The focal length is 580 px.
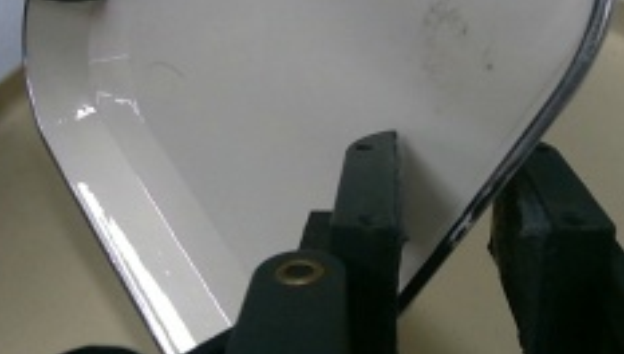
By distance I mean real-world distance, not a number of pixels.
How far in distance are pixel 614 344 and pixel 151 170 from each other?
0.144 metres

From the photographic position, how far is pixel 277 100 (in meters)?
0.135

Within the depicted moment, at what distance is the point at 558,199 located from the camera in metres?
0.075

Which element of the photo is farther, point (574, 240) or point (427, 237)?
point (427, 237)

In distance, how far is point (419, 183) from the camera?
0.319 feet

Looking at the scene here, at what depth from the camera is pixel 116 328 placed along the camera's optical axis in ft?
0.684

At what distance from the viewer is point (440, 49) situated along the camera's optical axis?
0.308 feet

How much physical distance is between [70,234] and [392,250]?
0.635 feet

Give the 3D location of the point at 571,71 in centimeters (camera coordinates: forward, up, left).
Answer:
(7.6, 1.5, -3.6)

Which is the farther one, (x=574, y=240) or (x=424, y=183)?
(x=424, y=183)

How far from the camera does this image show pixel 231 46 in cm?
14.8

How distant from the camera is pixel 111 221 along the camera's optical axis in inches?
7.16

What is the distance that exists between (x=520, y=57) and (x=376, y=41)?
0.030 meters

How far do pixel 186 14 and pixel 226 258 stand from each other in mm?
67

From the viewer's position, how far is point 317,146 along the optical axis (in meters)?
0.123

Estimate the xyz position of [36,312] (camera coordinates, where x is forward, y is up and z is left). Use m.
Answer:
(0.225, -0.048, 0.096)

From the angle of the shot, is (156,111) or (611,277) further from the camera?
(156,111)

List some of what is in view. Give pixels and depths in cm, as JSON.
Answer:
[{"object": "plate", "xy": [341, 1], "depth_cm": 11.3}]
